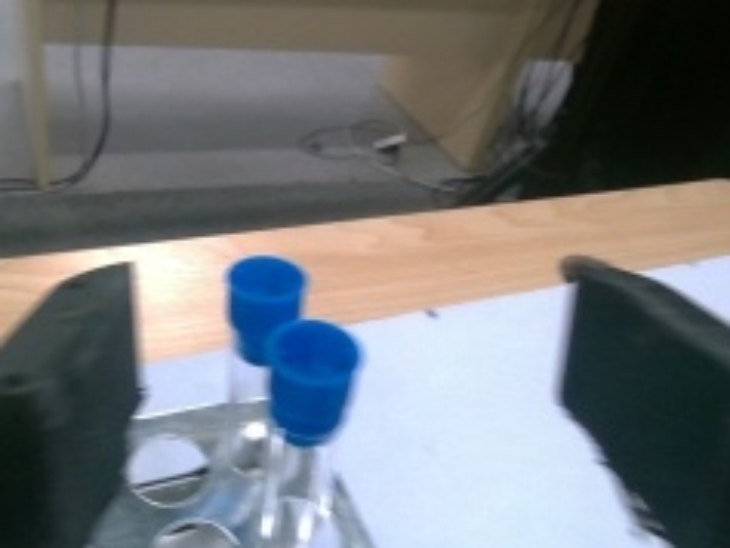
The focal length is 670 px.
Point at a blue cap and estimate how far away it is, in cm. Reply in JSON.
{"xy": [312, 346], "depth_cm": 12.0}
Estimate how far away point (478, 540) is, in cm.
23.9
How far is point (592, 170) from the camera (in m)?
1.42
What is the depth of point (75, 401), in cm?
7.2
